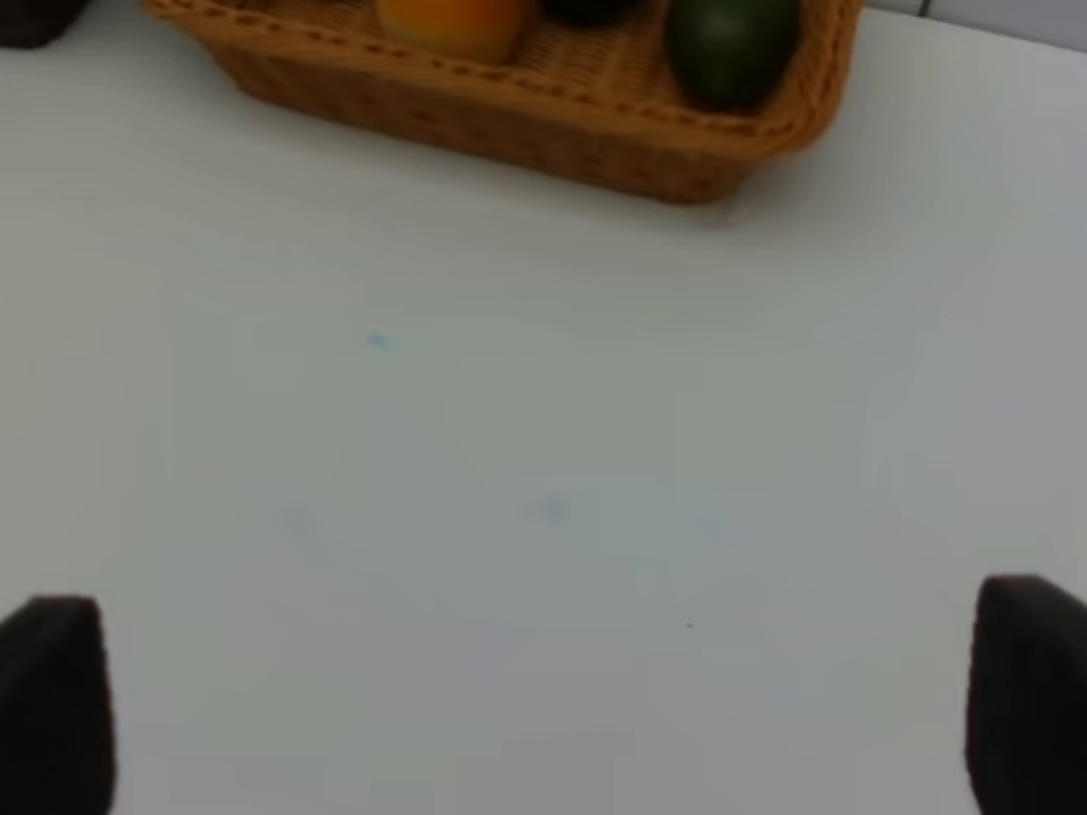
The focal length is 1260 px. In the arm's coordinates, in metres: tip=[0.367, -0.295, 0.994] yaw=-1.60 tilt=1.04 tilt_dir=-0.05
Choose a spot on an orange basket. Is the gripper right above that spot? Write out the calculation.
Orange basket: pixel (458, 103)
Spot straight below the gripper: below the picture
Offset right in the picture ≈ -0.013 m
Offset up in the picture ≈ 0.340 m
Picture right, in the arm's axes = (cos(yaw), sin(yaw)) = (cos(-1.60), sin(-1.60)) = (-0.029, -1.000)
Picture up, in the arm's axes = (-sin(yaw), cos(yaw)) = (1.000, -0.029)
Move = offset right · picture right + offset up · picture up = -0.013 · (-0.029, -1.000) + 0.340 · (1.000, -0.029) = (0.340, 0.003) m
Target = tip + move = (0.367, -0.295) + (0.340, 0.003) = (0.707, -0.292) m
Length of the move = √(0.340² + 0.003²) = 0.340 m
Lined up (within 0.02 m)? 0.340 ≥ 0.02, so no
